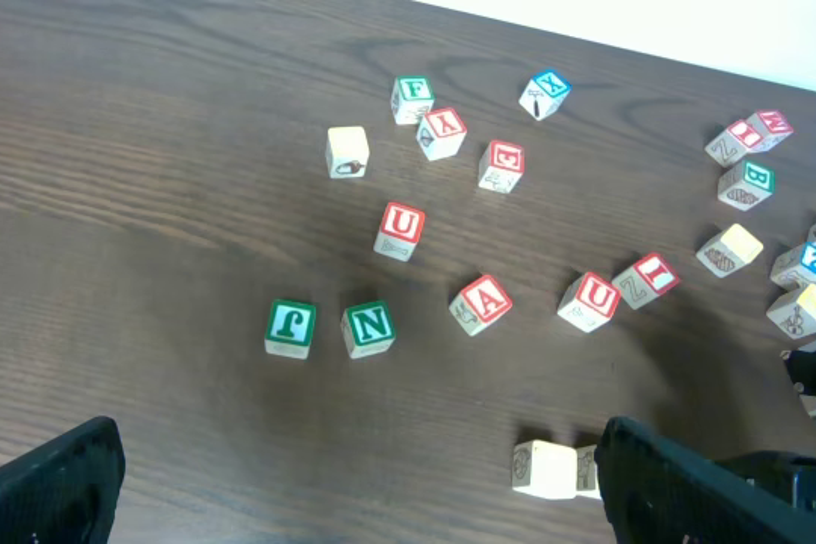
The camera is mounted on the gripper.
the green-faced cube @ (x=289, y=331) ahead of fingertips along the approach axis - 0.206 metres
left or right from the fingertips to the green-faced cube @ (x=289, y=331) - left
